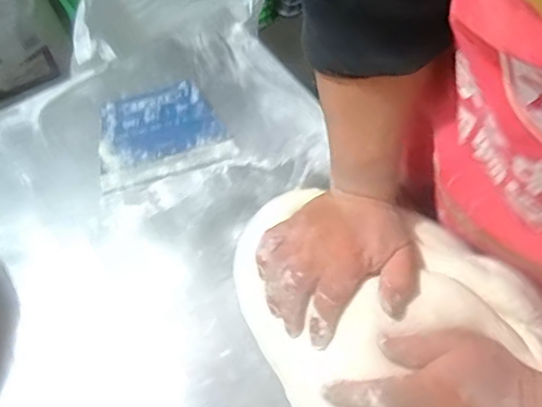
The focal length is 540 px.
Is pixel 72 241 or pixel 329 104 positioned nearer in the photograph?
pixel 329 104

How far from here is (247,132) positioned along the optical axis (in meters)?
0.660

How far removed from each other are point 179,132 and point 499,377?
0.392 metres

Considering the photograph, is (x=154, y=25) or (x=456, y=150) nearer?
(x=456, y=150)

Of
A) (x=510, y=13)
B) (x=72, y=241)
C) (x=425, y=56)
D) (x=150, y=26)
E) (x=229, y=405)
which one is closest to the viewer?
(x=510, y=13)

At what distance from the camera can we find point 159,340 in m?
0.544

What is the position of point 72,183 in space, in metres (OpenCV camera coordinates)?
(-0.242, -0.024, 0.625)

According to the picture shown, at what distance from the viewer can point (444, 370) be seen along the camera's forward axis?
0.467 m

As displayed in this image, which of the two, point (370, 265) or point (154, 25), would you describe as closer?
point (370, 265)

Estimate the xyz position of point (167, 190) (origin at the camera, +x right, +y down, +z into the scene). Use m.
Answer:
(-0.121, -0.016, 0.618)

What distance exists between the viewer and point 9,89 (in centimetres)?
146.0

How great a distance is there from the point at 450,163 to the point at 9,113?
50.7cm

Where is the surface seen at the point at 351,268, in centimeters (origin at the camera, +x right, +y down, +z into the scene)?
(6.2, 5.2, 48.0)

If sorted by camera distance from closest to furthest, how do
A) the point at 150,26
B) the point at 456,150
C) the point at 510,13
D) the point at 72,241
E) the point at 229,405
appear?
the point at 510,13 → the point at 456,150 → the point at 229,405 → the point at 72,241 → the point at 150,26

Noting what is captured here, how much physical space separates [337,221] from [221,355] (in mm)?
175

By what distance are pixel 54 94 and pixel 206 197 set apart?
9.70 inches

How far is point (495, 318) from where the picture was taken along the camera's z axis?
0.500 metres

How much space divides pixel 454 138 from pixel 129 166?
344mm

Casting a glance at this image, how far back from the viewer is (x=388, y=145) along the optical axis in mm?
495

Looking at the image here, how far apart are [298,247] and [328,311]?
61mm

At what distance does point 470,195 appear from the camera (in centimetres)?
47.8

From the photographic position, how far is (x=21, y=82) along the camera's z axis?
1453 mm

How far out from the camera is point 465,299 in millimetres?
495
